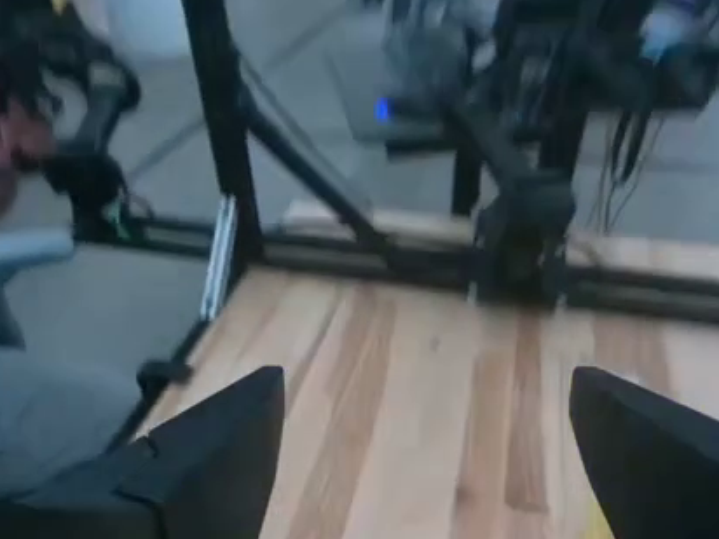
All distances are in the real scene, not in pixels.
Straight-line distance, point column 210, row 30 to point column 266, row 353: 35.5cm.
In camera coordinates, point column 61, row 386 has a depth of 62.7cm.
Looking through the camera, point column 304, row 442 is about 55.4cm away.
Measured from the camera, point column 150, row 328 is 70.0cm away.
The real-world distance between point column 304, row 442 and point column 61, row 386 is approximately 28.6cm.
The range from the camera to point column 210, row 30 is 60.7cm.
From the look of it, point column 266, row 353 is 65.7cm from the camera.
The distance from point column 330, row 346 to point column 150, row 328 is 22.7cm.
